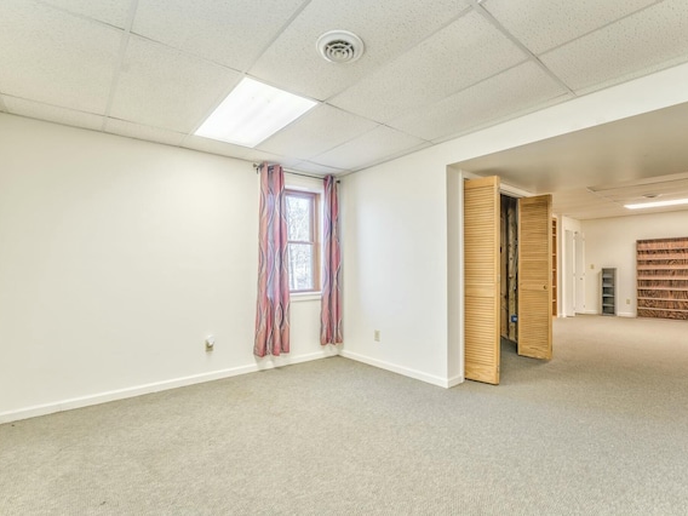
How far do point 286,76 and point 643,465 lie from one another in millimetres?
3148

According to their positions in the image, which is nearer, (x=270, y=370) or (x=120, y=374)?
(x=120, y=374)

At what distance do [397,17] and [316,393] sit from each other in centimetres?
294

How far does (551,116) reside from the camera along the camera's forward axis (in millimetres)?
2651

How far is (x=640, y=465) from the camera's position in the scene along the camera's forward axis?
2058 mm

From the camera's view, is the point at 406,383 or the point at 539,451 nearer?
the point at 539,451

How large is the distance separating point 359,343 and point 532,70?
10.9 ft

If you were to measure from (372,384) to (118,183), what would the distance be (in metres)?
3.00

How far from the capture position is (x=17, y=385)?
2866 millimetres

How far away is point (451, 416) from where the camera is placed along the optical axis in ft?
9.16

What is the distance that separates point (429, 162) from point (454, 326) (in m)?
1.65

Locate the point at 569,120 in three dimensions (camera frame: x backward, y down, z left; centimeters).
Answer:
(-255, -98, -162)

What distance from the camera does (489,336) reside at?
3.53 metres

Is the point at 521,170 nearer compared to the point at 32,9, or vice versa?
the point at 32,9

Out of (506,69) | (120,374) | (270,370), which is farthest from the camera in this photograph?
(270,370)

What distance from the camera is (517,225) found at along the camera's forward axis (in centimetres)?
508

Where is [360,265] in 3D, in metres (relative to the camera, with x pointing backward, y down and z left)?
(-4.48, 0.10, -0.21)

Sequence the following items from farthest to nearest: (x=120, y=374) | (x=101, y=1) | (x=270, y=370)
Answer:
(x=270, y=370) > (x=120, y=374) > (x=101, y=1)

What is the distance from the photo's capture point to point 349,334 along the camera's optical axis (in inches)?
183

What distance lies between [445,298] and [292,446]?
6.28 ft

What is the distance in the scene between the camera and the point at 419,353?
3.72m

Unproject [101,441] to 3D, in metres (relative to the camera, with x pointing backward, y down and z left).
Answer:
(-2.48, 1.23, 1.62)

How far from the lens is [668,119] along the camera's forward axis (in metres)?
2.31
